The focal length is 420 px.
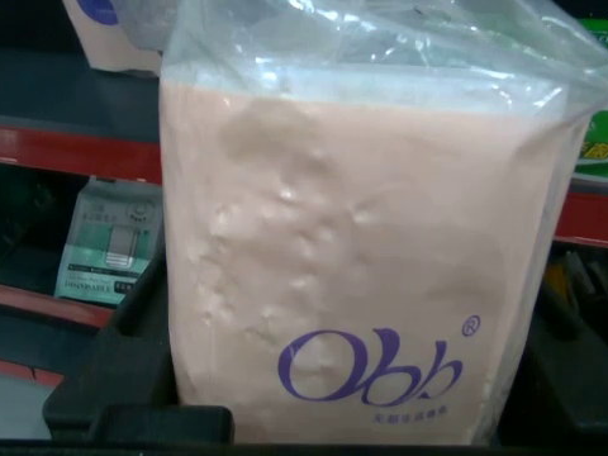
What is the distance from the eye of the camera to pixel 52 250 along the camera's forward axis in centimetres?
84.6

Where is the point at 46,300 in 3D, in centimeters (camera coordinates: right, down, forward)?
(-49.4, 14.0, 78.2)

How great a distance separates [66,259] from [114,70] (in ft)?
1.407

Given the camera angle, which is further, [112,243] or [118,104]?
[112,243]

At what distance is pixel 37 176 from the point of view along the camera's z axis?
0.875 metres

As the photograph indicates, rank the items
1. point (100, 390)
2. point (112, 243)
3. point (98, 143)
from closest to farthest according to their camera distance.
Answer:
point (100, 390) → point (98, 143) → point (112, 243)

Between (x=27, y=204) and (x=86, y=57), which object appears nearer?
(x=86, y=57)

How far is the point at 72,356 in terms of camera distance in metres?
1.133

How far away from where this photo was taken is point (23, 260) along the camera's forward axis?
2.759 ft

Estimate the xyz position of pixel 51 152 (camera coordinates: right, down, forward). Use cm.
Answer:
(-25.6, -7.6, 41.4)

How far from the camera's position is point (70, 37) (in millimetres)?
498

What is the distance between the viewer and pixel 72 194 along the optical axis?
91.9cm

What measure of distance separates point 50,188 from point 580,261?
107.0 cm

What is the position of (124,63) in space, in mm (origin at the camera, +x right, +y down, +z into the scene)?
(-198, -181, 453)

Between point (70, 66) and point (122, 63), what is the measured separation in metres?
0.087

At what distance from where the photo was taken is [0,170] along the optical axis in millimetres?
802

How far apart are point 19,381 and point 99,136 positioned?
1.110 meters

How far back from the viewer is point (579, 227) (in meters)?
0.326

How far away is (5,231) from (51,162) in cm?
55.1

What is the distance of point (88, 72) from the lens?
18.70 inches

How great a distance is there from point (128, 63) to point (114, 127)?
0.093 meters

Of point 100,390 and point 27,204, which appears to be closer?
point 100,390

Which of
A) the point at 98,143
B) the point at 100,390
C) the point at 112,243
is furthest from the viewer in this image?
the point at 112,243
